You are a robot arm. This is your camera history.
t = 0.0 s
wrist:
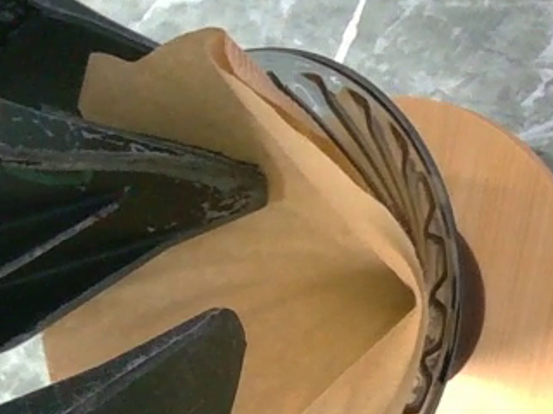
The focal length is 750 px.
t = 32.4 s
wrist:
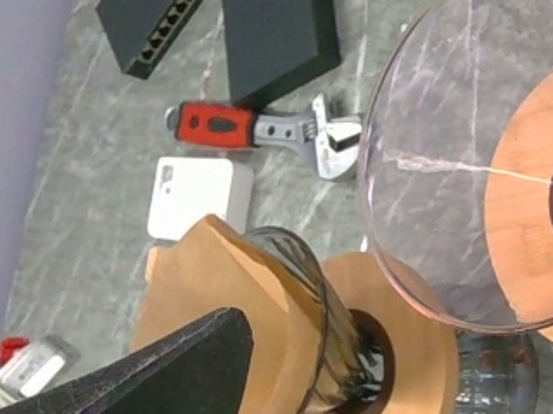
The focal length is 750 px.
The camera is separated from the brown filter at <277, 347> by 30.3 centimeters.
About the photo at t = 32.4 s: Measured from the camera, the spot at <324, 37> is 57.3 centimeters away.
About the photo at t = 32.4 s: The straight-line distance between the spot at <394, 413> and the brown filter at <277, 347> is 8.8 centimeters.
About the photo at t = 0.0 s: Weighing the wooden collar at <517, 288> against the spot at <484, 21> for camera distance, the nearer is the wooden collar at <517, 288>.
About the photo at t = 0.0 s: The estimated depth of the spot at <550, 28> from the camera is 29.5 centimeters.
